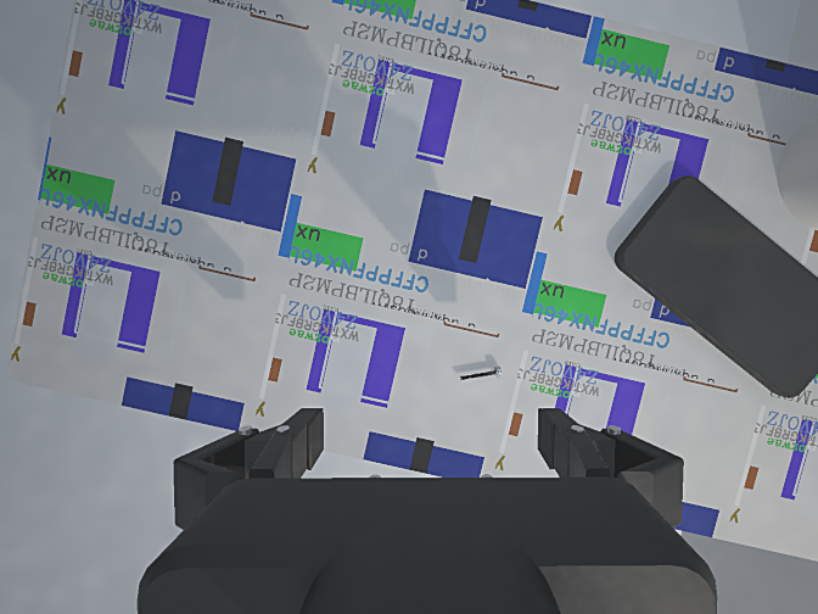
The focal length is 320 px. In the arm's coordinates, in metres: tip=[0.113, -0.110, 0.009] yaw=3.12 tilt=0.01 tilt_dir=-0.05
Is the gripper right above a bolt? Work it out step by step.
Bolt: pixel (483, 374)
Where the gripper would land: (431, 390)
Offset right in the picture: about 0.033 m
Offset up in the picture: about 0.012 m
Picture right, in the arm's axes = (cos(yaw), sin(yaw)) = (cos(3.12), sin(3.12)) = (-1.000, 0.022)
Picture up, in the arm's axes = (-sin(yaw), cos(yaw)) = (-0.022, -1.000)
Move = offset right * picture right + offset up * picture up = 0.033 * (-1.000, 0.022) + 0.012 * (-0.022, -1.000) = (-0.033, -0.011) m
Goal = tip + move = (0.113, -0.110) + (-0.033, -0.011) = (0.080, -0.121) m
Length of the move = sqrt((-0.033)^2 + (-0.011)^2) = 0.035 m
Lined up (within 0.02 m)? 0.035 >= 0.02, so no
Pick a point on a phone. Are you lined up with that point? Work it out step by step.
Phone: pixel (735, 286)
Where the gripper would land: (431, 390)
Offset right in the picture: about 0.186 m
Offset up in the picture: about 0.068 m
Picture right, in the arm's axes = (cos(yaw), sin(yaw)) = (cos(3.12), sin(3.12)) = (-1.000, 0.022)
Picture up, in the arm's axes = (-sin(yaw), cos(yaw)) = (-0.022, -1.000)
Move = offset right * picture right + offset up * picture up = 0.186 * (-1.000, 0.022) + 0.068 * (-0.022, -1.000) = (-0.187, -0.064) m
Goal = tip + move = (0.113, -0.110) + (-0.187, -0.064) = (-0.074, -0.174) m
Length of the move = sqrt((-0.187)^2 + (-0.064)^2) = 0.198 m
Lined up (within 0.02 m)? 0.198 >= 0.02, so no
